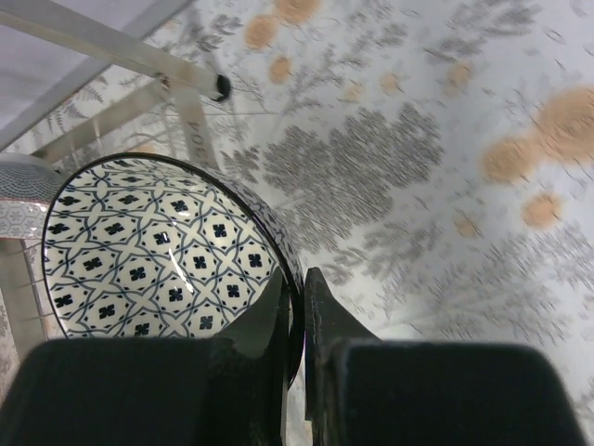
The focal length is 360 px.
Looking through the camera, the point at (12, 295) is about 39.6 centimeters away.
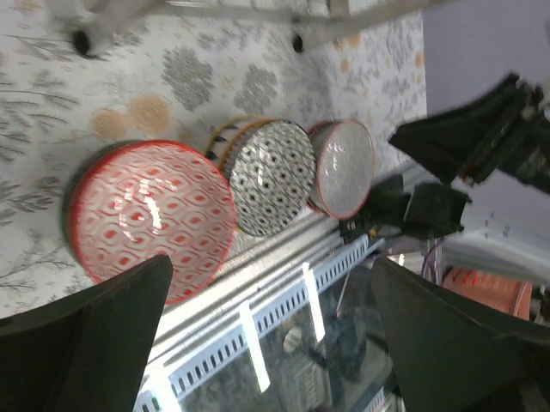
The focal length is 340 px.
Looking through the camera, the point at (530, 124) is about 29.0 centimeters away.
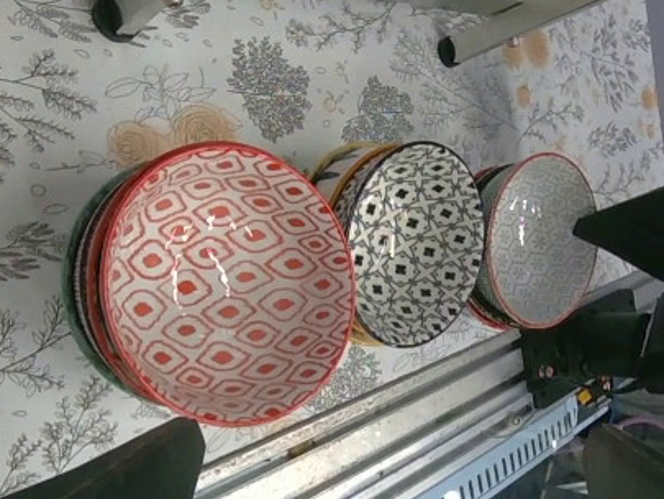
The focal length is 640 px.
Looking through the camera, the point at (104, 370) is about 27.8 centimeters away.
